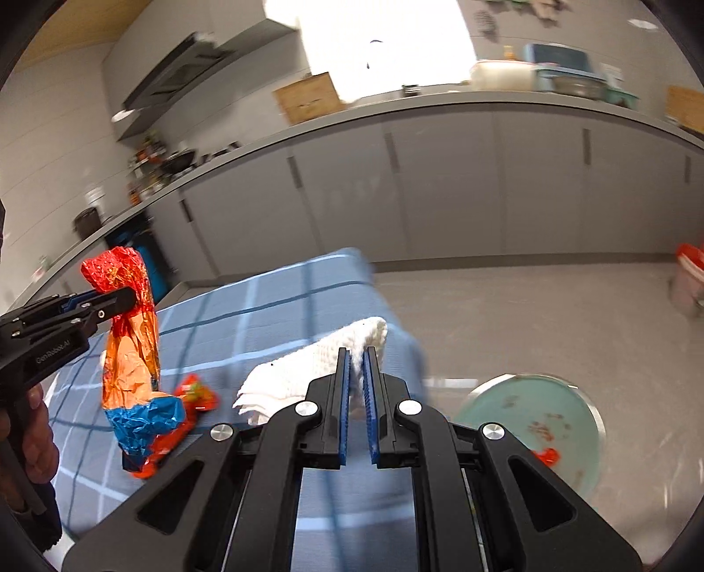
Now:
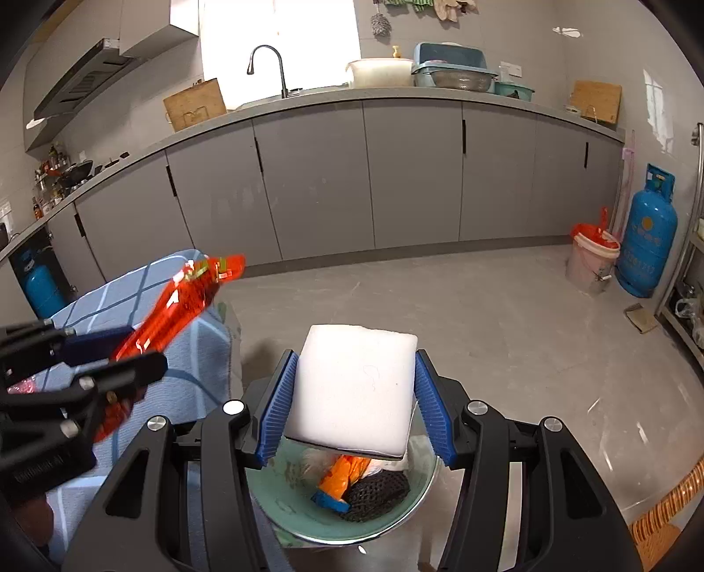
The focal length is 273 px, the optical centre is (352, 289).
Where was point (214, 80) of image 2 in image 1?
[326, 74]
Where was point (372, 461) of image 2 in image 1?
hidden
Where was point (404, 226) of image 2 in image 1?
[530, 233]
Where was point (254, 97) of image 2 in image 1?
[369, 93]
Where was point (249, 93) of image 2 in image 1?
[363, 87]
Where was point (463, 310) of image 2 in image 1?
[582, 325]
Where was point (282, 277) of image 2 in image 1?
[408, 275]
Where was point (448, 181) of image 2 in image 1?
[571, 191]
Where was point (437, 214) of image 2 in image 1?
[561, 223]
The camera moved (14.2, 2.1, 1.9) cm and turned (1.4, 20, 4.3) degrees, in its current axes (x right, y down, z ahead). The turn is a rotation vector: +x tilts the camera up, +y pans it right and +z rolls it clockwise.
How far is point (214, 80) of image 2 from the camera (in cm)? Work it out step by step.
Same point in image 1: (326, 74)
Lens distortion: too large to triangulate
Depth ≈ 97.2 cm
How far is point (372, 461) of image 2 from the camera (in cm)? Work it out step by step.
Same point in image 1: hidden, so can't triangulate
Depth ≈ 33.5 cm
